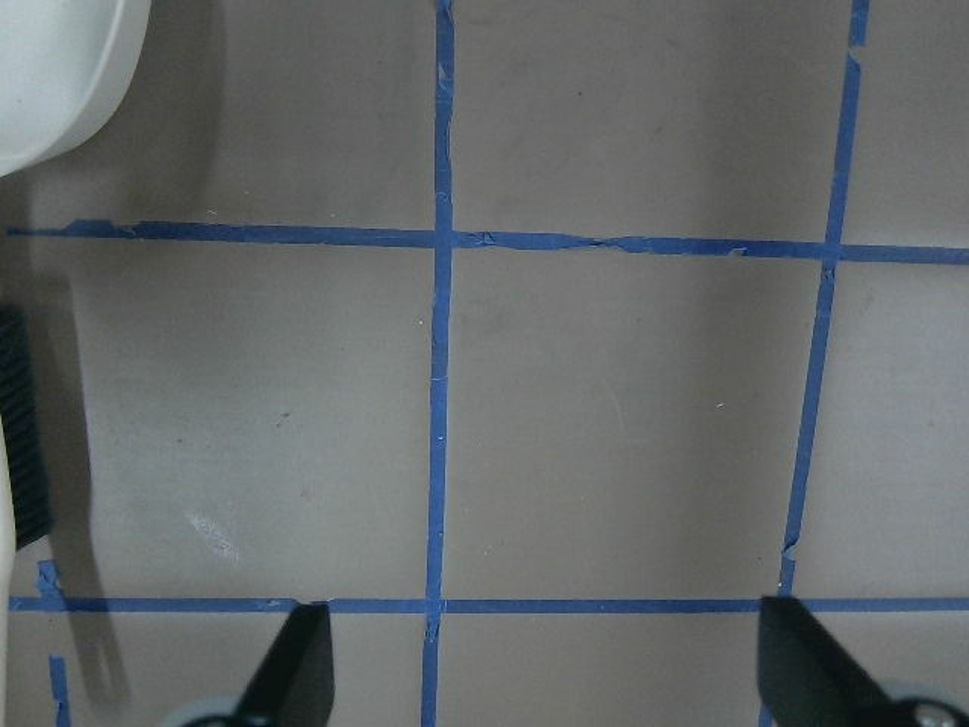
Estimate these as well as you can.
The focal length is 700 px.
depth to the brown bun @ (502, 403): Brown bun not found.
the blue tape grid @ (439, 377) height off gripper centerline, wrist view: 19 mm up.
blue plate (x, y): Not visible.
